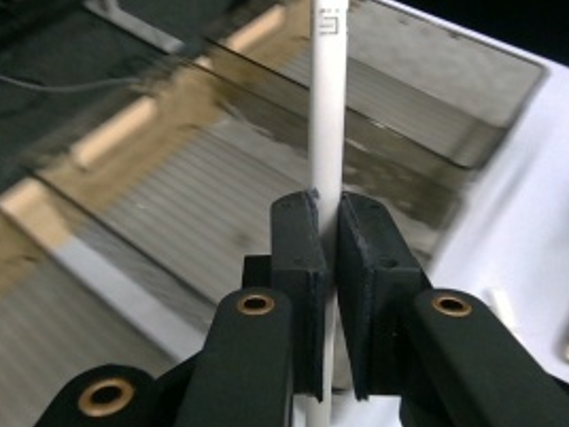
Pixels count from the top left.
Input: does pixel (211, 15) sit closer to the lens than pixel (417, 151) does
Output: No
Input: Please compute the straight-line distance between pixel (211, 15) and pixel (115, 287). Give it in m.
Output: ~1.639m
Input: What distance separates pixel (18, 83) from the camera, in m?
Output: 1.491m, roughly.
Input: Give me the depth of pixel (115, 287). Give it in m.
Output: Maybe 0.337m.
Input: how far away is pixel (73, 37) from pixel (102, 343)
Give it in m.
Output: approx 1.649m
Input: how much farther is pixel (73, 37) compared to pixel (476, 143)
Give it in m.
Output: Pixel (73, 37) sits 1.218m further back.
Input: Please verify whether the lens is less than 0.69m from pixel (102, 343).
Output: Yes
Input: Compute the norm of the vector from pixel (18, 83) to pixel (476, 143). Give it in m.
Output: Just about 1.538m.
